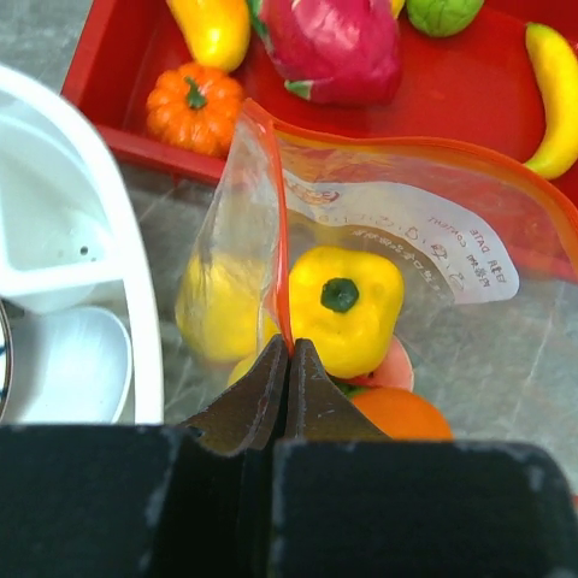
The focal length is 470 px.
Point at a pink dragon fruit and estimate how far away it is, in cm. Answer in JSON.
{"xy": [332, 48], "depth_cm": 34.1}
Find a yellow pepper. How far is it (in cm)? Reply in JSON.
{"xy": [346, 294], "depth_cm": 25.9}
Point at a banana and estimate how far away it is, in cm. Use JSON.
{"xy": [560, 78], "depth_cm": 43.5}
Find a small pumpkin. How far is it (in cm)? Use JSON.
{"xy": [193, 101], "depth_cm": 33.9}
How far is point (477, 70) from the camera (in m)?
0.453
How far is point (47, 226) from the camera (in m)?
0.337
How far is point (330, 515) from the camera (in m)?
0.030
